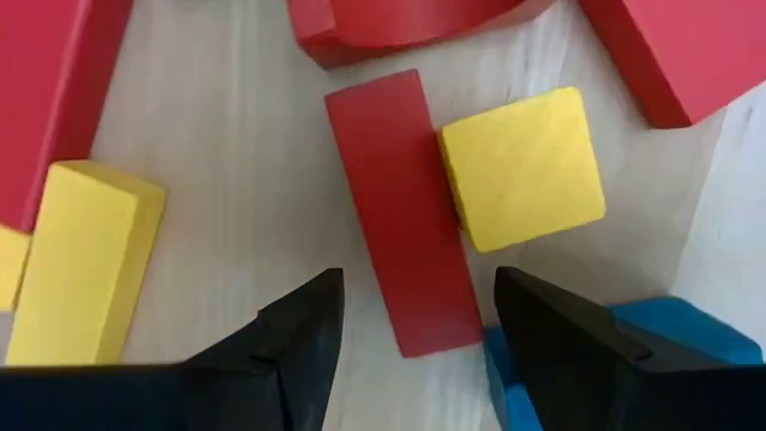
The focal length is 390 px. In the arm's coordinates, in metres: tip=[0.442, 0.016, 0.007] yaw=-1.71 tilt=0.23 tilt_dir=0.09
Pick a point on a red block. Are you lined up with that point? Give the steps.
Red block: pixel (399, 216)
Spot straight below the gripper: (421, 281)
Offset right in the picture ≈ -0.006 m
Offset up in the picture ≈ 0.019 m
Picture right, in the arm's axes = (cos(yaw), sin(yaw)) = (cos(-1.71), sin(-1.71)) = (-0.139, -0.990)
Picture up, in the arm's axes = (-sin(yaw), cos(yaw)) = (0.990, -0.139)
Move = offset right · picture right + offset up · picture up = -0.006 · (-0.139, -0.990) + 0.019 · (0.990, -0.139) = (0.020, 0.003) m
Goal = tip + move = (0.442, 0.016) + (0.020, 0.003) = (0.462, 0.019) m
Distance to move = √(0.020² + 0.003²) = 0.02022 m
Lined up (within 0.02 m)? 0.02022 ≥ 0.02, so no
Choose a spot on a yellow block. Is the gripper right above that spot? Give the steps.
Yellow block: pixel (522, 168)
Spot straight below the gripper: (421, 281)
Offset right in the picture ≈ 0.021 m
Offset up in the picture ≈ 0.032 m
Picture right, in the arm's axes = (cos(yaw), sin(yaw)) = (cos(-1.71), sin(-1.71)) = (-0.139, -0.990)
Picture up, in the arm's axes = (-sin(yaw), cos(yaw)) = (0.990, -0.139)
Move = offset right · picture right + offset up · picture up = 0.021 · (-0.139, -0.990) + 0.032 · (0.990, -0.139) = (0.029, -0.025) m
Goal = tip + move = (0.442, 0.016) + (0.029, -0.025) = (0.471, -0.009) m
Distance to move = √(0.029² + (-0.025)²) = 0.038 m
Lined up (within 0.02 m)? 0.038 ≥ 0.02, so no
